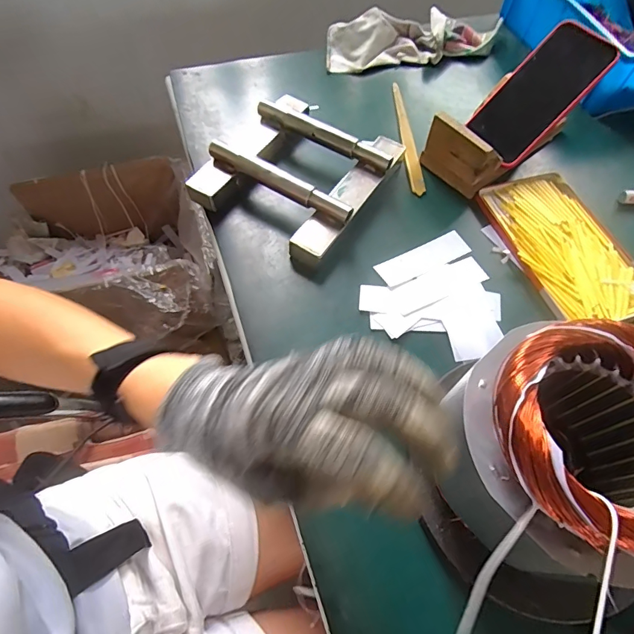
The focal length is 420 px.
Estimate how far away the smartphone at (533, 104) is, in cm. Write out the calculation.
Opposite edges: (598, 34), (491, 147)
Actual size across the line of sight ≈ 18.4 cm
Size in pixels = √((598 − 491)² + (147 − 34)²) = 156 px
Depth = focal length × actual size / size in pixels = 420 × 18.4 / 156 = 49.5 cm
